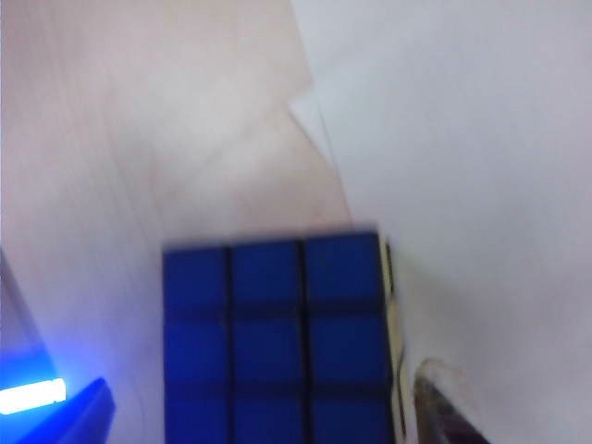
> Let me know whether the spot at pixel (103, 220) is farther from the camera than 40cm.
No
> Compute the depth of the spot at pixel (576, 117) in camera coordinates. (in cm)
Around 14.4cm
> I'd like the distance from the camera to the spot at pixel (257, 112). (in cm)
Around 17.8cm
> Between the spot at pixel (374, 343) and the spot at pixel (537, 40), how much farther out is the latter, in cm?
Around 5.5cm
> Can you tell how far the spot at pixel (234, 46) is from the camera, in cm?
Around 18.6cm
